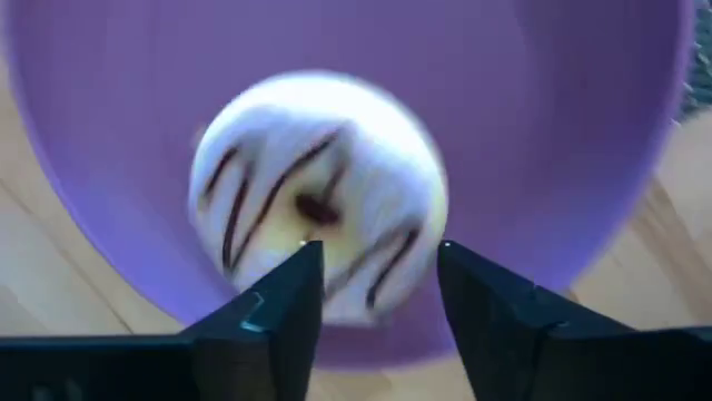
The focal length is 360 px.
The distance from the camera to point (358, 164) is 4.0in.
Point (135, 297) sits 6.6in from the camera.
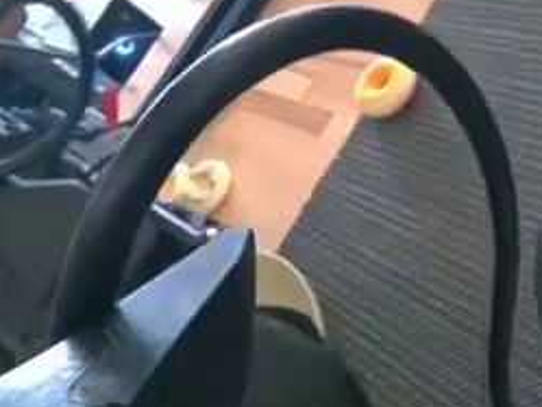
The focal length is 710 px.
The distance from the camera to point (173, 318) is 3.1in.
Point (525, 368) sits 14.1in from the camera.
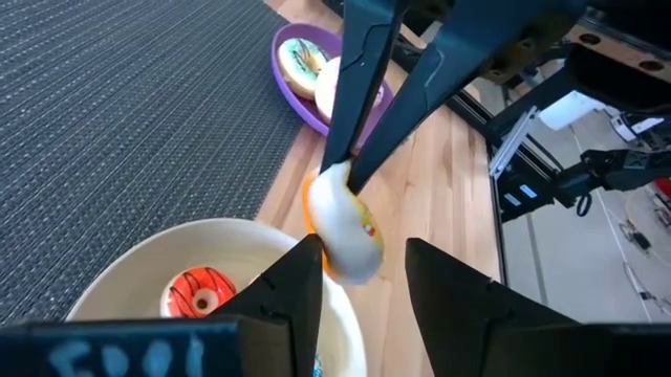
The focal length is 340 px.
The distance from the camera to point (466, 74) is 4.1in.
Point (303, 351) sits 2.8in from the camera.
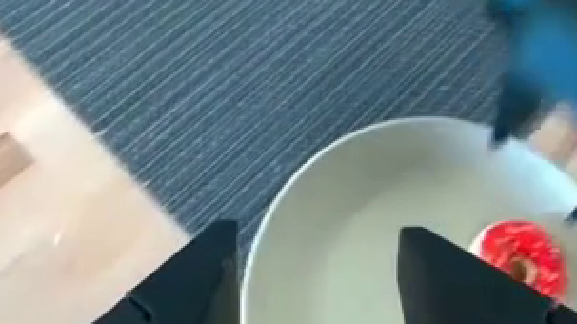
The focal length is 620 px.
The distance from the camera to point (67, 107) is 12.6in.
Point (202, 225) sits 12.3in from the camera.
